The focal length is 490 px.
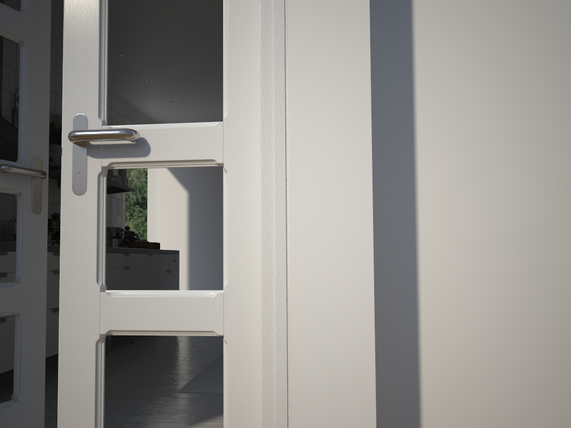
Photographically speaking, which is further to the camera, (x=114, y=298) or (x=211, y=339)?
(x=211, y=339)

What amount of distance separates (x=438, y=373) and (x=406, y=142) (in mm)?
639

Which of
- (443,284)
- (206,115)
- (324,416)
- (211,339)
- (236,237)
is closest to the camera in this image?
(324,416)

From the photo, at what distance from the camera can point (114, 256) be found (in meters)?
3.94

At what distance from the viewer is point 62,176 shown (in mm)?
1317

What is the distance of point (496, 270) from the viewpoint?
4.39ft

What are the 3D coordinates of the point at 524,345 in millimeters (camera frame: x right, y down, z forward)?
(640, 301, 1321)

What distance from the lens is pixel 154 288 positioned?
4.78 metres

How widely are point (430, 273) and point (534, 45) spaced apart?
2.26ft

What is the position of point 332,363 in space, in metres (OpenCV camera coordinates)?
(0.11, 0.31, 1.17)

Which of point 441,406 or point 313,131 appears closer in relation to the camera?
point 313,131

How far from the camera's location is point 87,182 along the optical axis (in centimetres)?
131

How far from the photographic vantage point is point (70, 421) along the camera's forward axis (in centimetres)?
128

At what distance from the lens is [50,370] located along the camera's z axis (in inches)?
131

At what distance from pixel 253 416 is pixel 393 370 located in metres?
0.40

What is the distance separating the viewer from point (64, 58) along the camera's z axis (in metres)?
1.33

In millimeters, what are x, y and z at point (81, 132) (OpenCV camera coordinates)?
(-519, -255, 1256)

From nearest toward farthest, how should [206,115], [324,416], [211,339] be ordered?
[324,416]
[211,339]
[206,115]

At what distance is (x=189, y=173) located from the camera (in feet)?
21.8

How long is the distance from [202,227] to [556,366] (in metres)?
5.60

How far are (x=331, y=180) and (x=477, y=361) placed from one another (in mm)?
640

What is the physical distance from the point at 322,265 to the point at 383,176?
0.36m

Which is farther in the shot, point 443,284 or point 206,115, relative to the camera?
point 206,115
